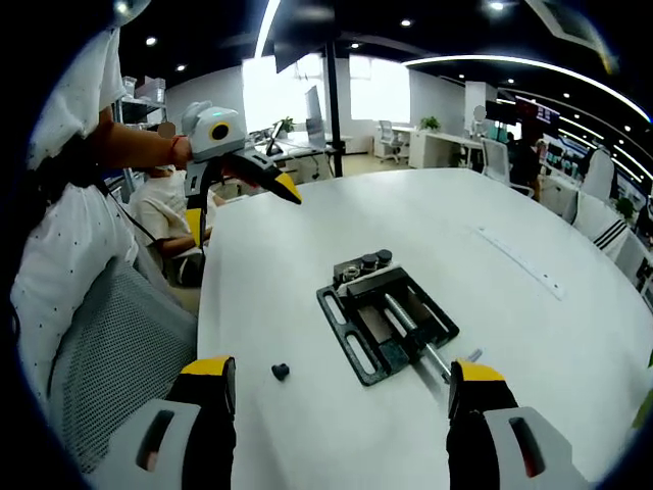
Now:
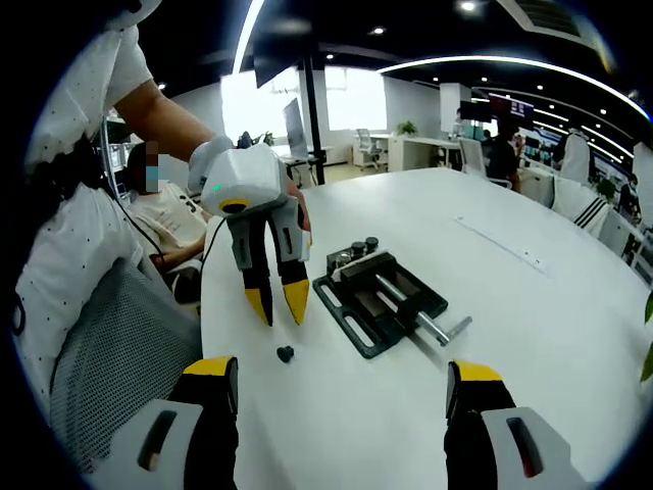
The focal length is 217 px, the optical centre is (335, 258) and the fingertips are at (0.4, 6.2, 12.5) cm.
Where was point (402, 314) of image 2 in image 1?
[408, 344]
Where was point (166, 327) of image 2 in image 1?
[162, 329]
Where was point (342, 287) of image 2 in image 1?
[347, 302]
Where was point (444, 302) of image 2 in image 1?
[455, 329]
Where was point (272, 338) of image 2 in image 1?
[269, 350]
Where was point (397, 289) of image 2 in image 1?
[407, 314]
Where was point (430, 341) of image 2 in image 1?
[434, 374]
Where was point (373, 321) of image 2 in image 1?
[377, 347]
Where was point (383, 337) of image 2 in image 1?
[385, 365]
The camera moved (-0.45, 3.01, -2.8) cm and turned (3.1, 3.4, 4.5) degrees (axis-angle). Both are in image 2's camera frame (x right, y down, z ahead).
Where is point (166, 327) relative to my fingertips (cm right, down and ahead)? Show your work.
Match in image 1: (162, 329)
Lens distortion: too large to triangulate
Estimated depth ≈ 22.3 cm
Right of the camera ≈ -23.5 cm
Down from the camera ≈ 9.5 cm
Offset = (right, down, depth) - fingertips = (-23.5, 9.5, 22.3) - (0.4, 6.2, 12.5) = (-23.9, 3.3, 9.8) cm
Would the fingertips close on that exact spot? no
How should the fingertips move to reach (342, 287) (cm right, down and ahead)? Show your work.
Match in image 1: (347, 302)
Lens distortion: small
Without the rotation = (347, 302) rotated by (-3.1, -3.4, -4.5) degrees = (338, 314)
Disparity in y = 314 - 287 = 27 px
Pixels from centre = 314 - 258 = 56 px
Depth = (focal length * move down - pixels from centre * move ahead) / disparity = (217 * 3.01 - 56 * (-2.8)) / 27 = (653.17 - (-156.8)) / 27 = 809.97 / 27 = 30.0 cm
Right of the camera = (x - centre x) * depth / focal length = (342 - 335) * 30.0 / 217 = 1.0 cm
Down from the camera = (y - centre y) * depth / focal length = (287 - 258) * 30.0 / 217 = 4.0 cm
Offset = (right, down, depth) - fingertips = (1.0, 4.0, 30.0) - (0.4, 6.2, 12.5) = (0.6, -2.2, 17.5) cm
Would the fingertips close on that exact spot? no
